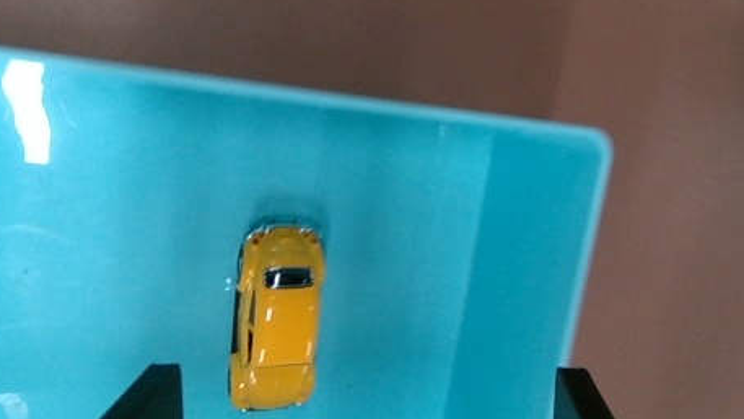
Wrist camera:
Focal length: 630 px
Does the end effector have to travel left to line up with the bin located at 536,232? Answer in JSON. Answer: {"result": false}
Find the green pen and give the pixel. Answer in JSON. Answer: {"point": null}
